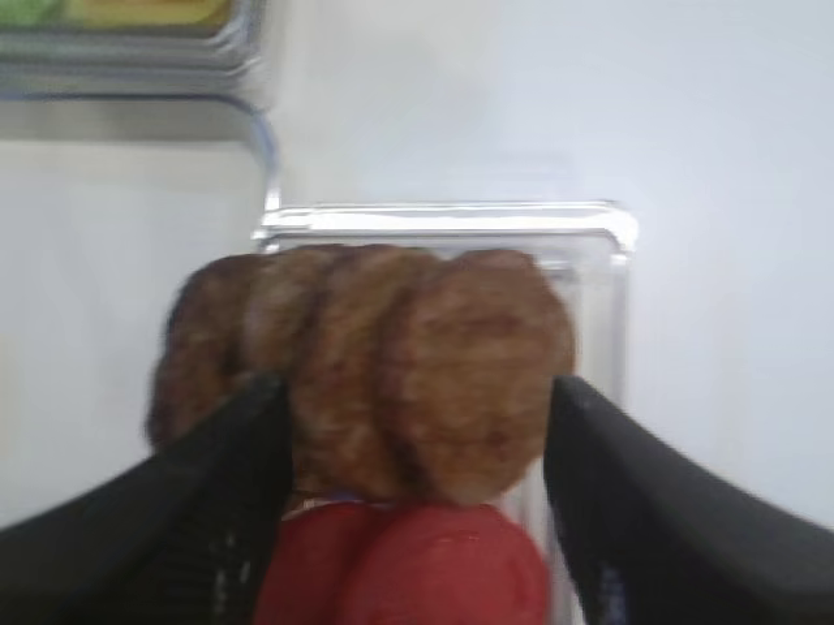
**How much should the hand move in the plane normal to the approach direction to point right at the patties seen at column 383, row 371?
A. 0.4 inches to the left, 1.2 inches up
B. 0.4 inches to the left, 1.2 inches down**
B

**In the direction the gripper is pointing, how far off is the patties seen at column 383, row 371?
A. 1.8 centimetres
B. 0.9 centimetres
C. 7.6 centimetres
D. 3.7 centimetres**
C

